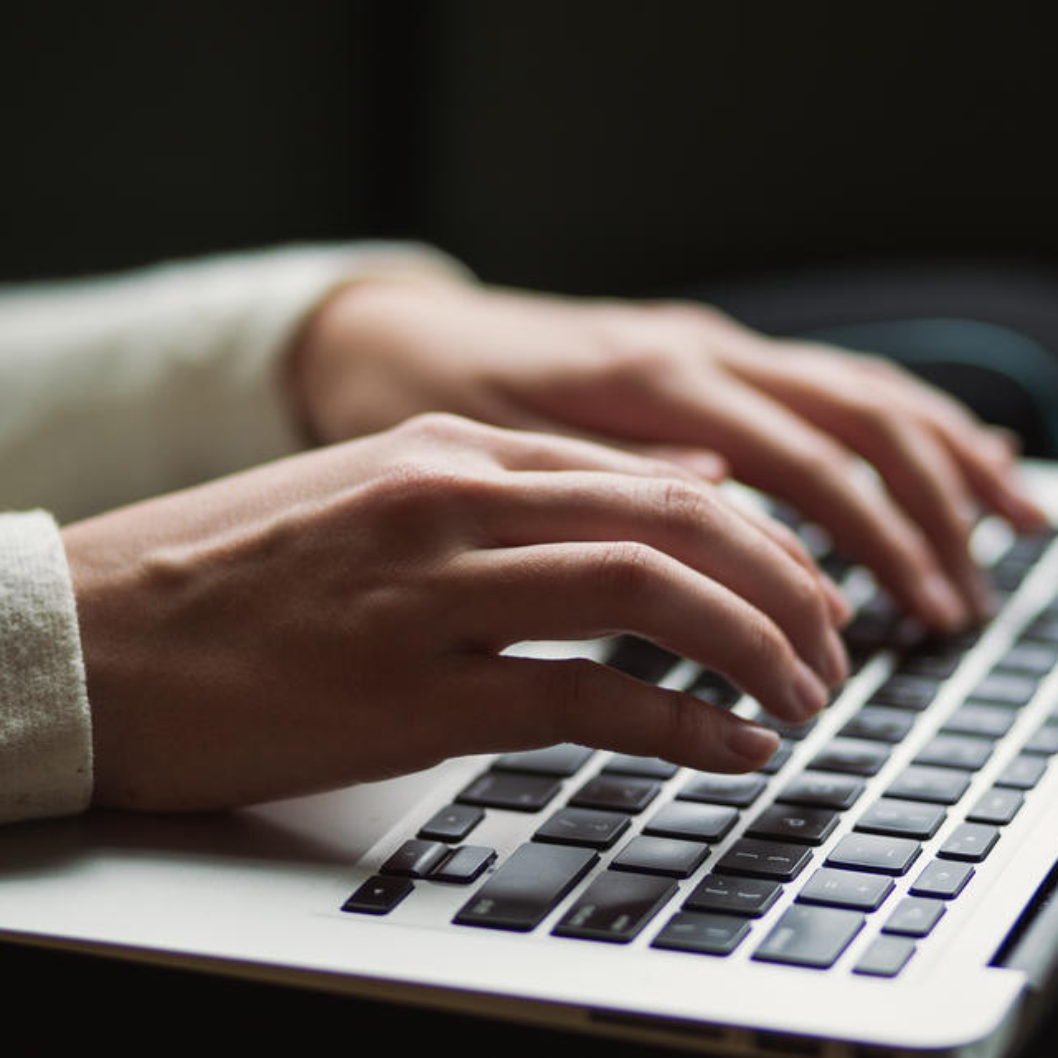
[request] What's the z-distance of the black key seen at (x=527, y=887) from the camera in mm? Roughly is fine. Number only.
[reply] 493
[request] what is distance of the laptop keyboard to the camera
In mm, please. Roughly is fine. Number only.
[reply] 526
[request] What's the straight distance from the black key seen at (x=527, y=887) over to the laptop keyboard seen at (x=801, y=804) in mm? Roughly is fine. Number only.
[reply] 68
